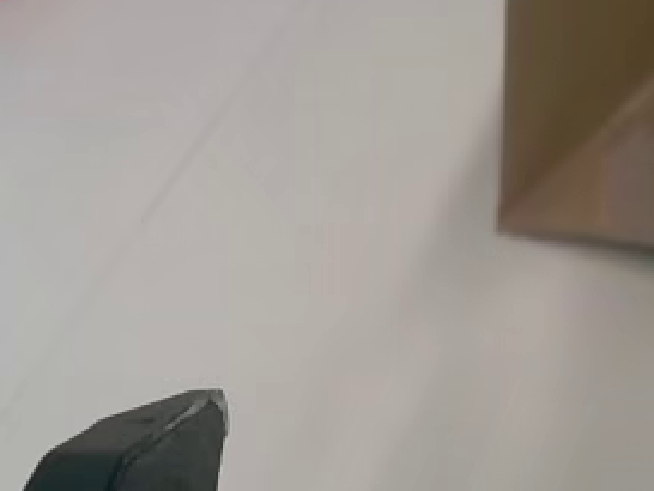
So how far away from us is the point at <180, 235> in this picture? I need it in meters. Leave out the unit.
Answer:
0.288
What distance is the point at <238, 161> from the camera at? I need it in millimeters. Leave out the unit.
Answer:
300
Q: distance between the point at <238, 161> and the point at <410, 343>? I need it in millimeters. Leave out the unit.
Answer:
97
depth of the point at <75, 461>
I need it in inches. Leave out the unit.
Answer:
3.1
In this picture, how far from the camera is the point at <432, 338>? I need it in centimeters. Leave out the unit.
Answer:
22.9
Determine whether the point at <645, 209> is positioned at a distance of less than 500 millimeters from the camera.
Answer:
yes
